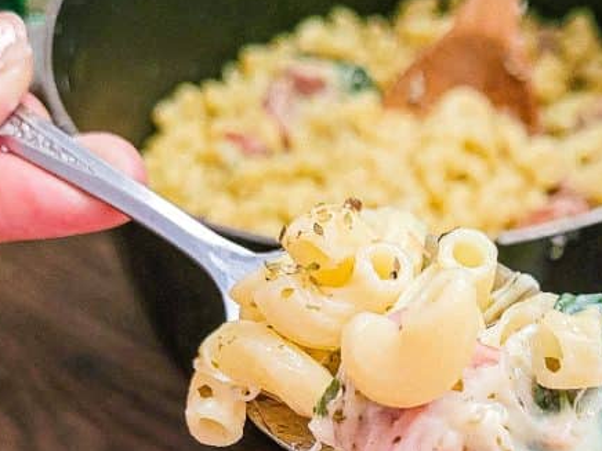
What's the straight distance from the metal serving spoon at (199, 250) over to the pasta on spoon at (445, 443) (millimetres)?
It's about 125 millimetres.
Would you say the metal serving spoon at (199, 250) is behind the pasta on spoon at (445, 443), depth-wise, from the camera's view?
yes
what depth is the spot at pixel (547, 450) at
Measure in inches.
The spot at pixel (547, 450) sits about 14.0 inches away.
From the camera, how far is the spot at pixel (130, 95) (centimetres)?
I'd estimate 62.9 centimetres.
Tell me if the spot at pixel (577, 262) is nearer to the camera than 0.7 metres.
yes
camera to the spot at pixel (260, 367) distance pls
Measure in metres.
The depth is 0.368 metres.
